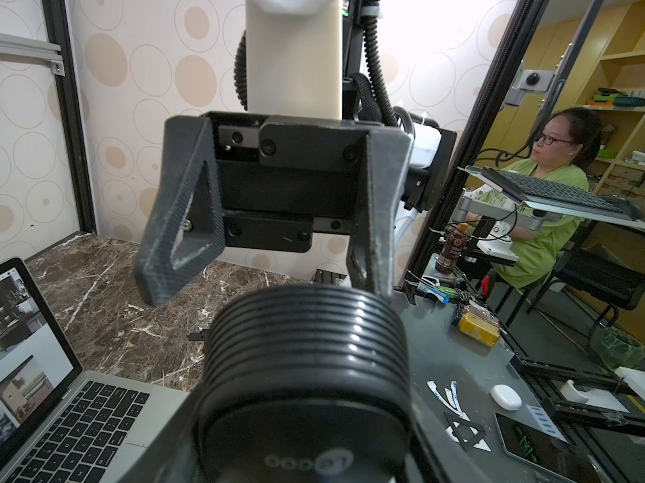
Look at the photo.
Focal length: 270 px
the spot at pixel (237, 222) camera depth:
15 cm
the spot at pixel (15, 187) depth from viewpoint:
56 cm
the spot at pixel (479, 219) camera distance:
79 cm
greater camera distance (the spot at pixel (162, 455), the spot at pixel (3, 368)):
The spot at pixel (3, 368)
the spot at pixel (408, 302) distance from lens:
83 cm
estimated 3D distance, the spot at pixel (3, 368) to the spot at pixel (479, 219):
98 cm
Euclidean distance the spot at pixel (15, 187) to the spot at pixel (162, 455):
86 cm
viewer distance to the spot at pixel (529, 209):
73 cm
